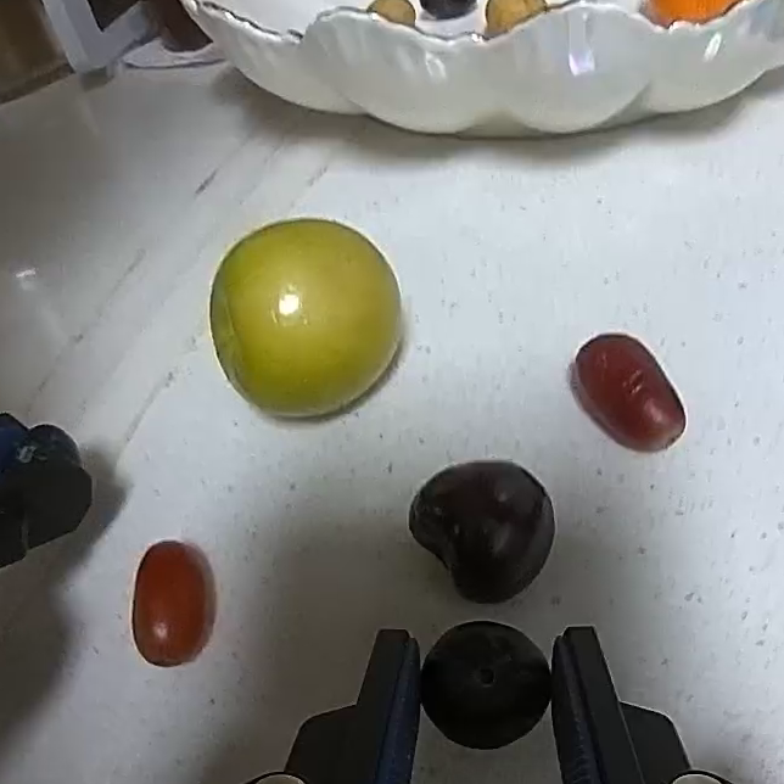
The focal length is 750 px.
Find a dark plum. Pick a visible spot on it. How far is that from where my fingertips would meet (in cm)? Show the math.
Where the fingertips would meet: pixel (490, 654), depth ≈ 12.9 cm
Dark plum: pixel (483, 686), depth ≈ 12.0 cm
Ahead = object depth - fingertip depth = 12.0 - 12.9 = -0.9 cm
Right of the fingertips ≈ -0.1 cm
Down from the fingertips ≈ 0.3 cm
Distance = √(ahead² + right² + down²) = √((-0.9)² + (-0.1)² + 0.3²) = 1.0 cm
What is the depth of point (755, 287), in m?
0.20
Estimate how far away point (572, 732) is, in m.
0.09
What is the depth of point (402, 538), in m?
0.17
